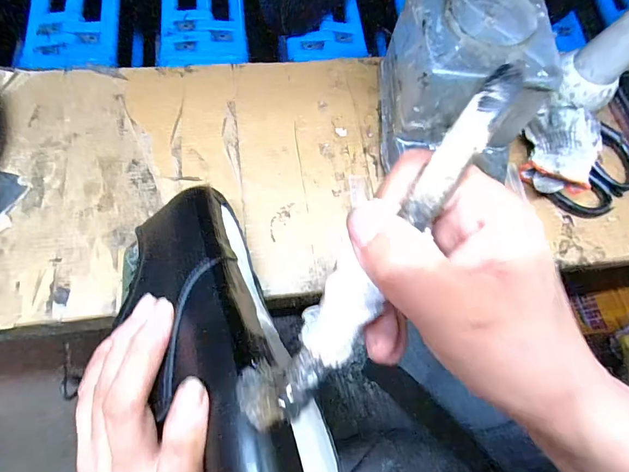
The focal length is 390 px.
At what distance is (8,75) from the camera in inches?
14.09

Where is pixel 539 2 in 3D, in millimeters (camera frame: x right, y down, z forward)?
(167, -172, 290)

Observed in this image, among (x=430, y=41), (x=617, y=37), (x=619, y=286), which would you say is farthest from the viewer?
(x=619, y=286)

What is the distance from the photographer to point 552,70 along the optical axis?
269mm

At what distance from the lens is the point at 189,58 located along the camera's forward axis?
422 mm

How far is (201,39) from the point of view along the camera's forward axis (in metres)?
0.437

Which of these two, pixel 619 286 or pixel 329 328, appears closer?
pixel 329 328

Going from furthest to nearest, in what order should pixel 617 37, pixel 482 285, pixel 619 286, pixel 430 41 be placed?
pixel 619 286 → pixel 617 37 → pixel 430 41 → pixel 482 285

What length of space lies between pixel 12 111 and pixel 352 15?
372 mm

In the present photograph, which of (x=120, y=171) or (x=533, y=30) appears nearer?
(x=533, y=30)

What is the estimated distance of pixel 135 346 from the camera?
19.2 centimetres

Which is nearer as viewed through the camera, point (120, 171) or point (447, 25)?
point (447, 25)

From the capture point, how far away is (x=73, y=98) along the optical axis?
1.189ft

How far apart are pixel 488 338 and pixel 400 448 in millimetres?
293

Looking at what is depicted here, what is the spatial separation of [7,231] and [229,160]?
18.8 centimetres

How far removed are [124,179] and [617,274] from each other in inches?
33.62

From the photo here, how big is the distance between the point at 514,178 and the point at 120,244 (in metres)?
0.352

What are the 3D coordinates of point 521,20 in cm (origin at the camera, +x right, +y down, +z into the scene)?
(14.8, -15.5, 28.1)

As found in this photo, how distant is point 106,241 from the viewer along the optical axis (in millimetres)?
323

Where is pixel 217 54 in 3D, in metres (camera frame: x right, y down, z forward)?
(-0.106, -0.200, 0.431)

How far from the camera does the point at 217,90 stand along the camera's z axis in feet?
1.252

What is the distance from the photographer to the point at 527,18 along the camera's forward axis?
28.1 cm

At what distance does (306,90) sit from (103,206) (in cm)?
21.5
